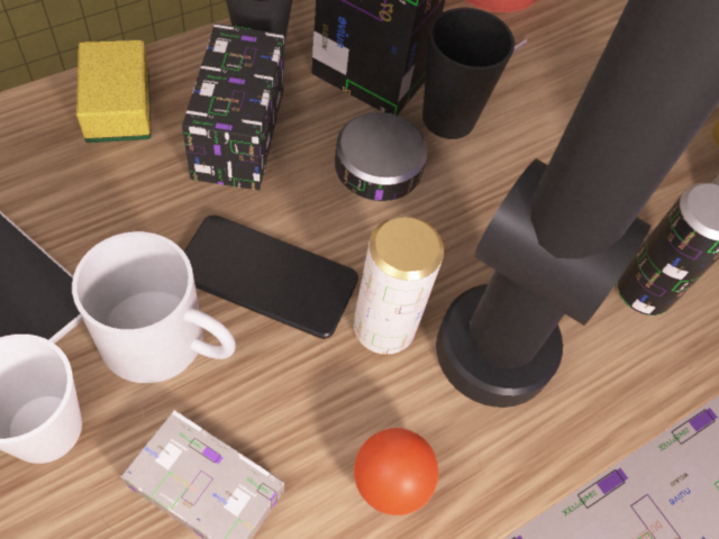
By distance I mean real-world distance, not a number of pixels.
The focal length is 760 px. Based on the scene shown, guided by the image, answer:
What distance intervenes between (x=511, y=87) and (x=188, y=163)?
0.350 m

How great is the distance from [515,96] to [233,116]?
0.313 meters

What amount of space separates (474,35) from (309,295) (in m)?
0.295

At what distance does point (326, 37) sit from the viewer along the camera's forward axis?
73.4 centimetres

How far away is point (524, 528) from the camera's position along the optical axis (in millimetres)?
1227

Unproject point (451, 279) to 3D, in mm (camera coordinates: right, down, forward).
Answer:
(82, 8, 679)

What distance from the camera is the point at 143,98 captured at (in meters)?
0.699

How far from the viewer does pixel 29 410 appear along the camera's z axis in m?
0.581

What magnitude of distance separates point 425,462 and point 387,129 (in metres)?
0.320

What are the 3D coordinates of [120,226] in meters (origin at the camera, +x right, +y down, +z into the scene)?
(-0.210, -0.038, 0.674)

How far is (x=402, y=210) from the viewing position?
712 mm

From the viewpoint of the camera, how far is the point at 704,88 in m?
0.326

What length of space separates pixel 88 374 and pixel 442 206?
34.4 cm

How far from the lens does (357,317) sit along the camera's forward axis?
61.5 centimetres

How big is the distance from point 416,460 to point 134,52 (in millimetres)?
465

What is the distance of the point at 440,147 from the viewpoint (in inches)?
29.69

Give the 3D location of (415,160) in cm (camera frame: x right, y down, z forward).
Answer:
(5.1, -10.0, 69.8)

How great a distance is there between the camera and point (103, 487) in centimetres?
56.2
